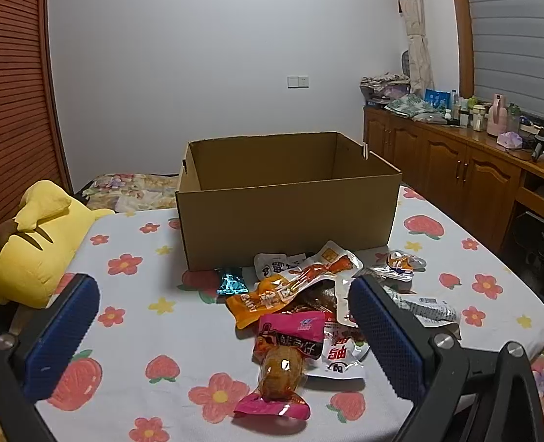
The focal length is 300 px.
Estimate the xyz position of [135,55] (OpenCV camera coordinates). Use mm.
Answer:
(-943, -1168, 1713)

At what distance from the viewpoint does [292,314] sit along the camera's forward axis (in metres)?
0.285

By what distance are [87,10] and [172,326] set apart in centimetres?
230.6

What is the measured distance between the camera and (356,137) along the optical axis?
2390 mm

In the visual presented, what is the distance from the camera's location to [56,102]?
1704mm

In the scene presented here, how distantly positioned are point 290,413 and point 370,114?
2352 millimetres

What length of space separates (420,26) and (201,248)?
7.466 ft

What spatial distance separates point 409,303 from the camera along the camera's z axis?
29.8 centimetres

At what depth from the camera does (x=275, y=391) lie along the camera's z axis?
22.0 cm

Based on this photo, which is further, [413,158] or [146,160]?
[146,160]

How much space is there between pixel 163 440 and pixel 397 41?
9.067 feet

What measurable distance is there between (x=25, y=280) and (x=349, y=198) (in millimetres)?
623

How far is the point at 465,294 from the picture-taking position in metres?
0.334

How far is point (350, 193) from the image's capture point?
1.241 feet

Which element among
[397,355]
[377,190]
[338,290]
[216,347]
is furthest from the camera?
[377,190]

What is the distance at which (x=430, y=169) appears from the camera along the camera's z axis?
163.1cm

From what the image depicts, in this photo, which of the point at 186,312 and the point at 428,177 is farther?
the point at 428,177

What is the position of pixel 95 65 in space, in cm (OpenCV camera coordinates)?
(-125.4, -111.9, 166.3)

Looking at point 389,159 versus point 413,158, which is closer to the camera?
point 413,158

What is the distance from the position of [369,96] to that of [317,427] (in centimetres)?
236.5

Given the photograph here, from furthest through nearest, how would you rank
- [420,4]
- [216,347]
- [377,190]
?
1. [420,4]
2. [377,190]
3. [216,347]

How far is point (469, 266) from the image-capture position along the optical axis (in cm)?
38.1

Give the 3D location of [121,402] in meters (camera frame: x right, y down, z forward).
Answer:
(-0.129, 0.174, 0.213)
